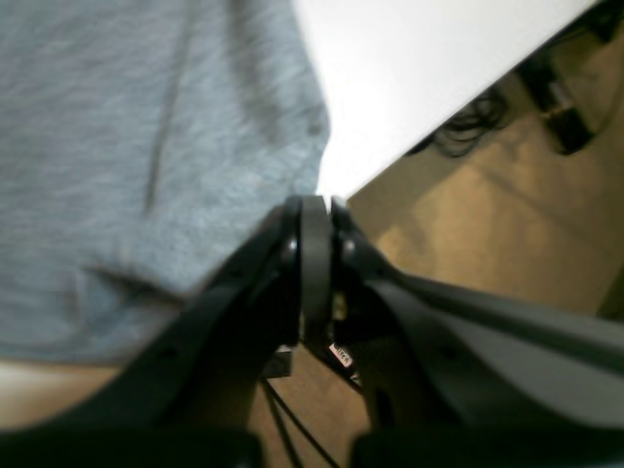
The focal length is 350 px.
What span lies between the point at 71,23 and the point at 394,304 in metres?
0.17

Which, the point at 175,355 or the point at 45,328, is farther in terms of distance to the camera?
the point at 45,328

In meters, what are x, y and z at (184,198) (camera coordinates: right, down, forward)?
(-0.055, -0.015, 0.152)

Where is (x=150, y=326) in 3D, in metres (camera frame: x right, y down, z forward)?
(-0.068, 0.039, 0.147)

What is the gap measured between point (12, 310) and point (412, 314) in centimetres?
15.4

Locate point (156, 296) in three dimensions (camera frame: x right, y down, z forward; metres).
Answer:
(-0.066, 0.027, 0.149)

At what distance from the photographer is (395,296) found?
0.08m

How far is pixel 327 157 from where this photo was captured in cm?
17.2

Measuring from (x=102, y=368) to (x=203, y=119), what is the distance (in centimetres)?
11.4

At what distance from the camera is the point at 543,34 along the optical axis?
206 millimetres

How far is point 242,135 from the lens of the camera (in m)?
0.16

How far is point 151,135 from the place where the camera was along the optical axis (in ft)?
0.50

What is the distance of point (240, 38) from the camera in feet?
0.52

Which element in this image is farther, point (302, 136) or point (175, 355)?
point (302, 136)

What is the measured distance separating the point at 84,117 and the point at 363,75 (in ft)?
0.42

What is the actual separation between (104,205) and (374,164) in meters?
0.12

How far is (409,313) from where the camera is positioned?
7.4cm

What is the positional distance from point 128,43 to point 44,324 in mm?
120

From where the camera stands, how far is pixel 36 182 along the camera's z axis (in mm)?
140

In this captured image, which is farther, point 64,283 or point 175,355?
point 64,283

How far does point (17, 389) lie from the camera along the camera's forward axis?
13.8 centimetres
